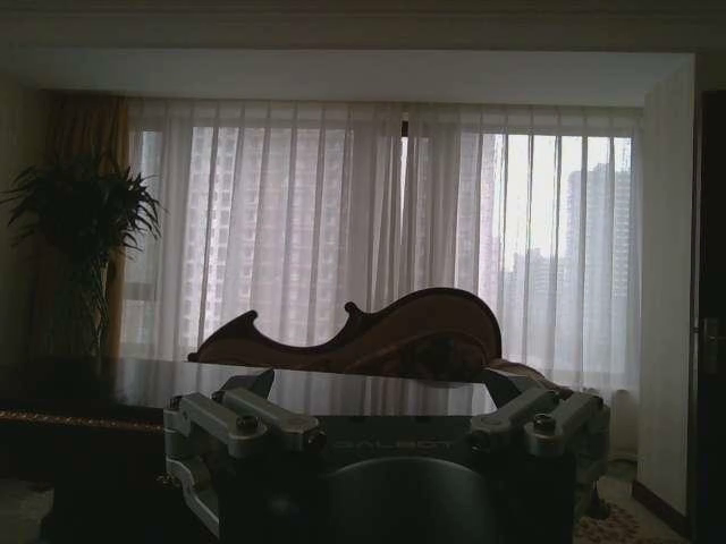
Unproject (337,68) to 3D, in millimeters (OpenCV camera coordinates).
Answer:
(-117, -1133, 2434)

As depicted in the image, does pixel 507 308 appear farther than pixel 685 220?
Yes

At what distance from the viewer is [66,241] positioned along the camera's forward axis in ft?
7.799

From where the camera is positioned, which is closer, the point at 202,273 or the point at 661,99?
the point at 661,99

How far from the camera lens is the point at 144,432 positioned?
760 millimetres

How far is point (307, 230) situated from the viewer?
3.091 m

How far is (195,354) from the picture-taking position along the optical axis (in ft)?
8.166

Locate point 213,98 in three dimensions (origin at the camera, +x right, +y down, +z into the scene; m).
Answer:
(-1.006, -1.223, 3.062)

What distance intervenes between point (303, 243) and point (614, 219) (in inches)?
83.03

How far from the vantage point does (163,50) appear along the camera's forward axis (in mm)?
2285

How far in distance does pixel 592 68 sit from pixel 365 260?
5.576ft

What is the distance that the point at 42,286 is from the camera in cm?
301.9

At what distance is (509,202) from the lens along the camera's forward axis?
9.902 feet

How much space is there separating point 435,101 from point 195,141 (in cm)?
171.2

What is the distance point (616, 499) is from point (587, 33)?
2.343 m

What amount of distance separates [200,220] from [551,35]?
7.969 feet

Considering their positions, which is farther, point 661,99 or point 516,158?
point 516,158

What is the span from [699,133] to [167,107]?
3.236 metres

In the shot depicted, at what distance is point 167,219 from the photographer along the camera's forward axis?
3.178 m

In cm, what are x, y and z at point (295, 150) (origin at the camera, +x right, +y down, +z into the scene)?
(-44.5, -87.3, 312.2)

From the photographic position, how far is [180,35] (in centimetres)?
224.7
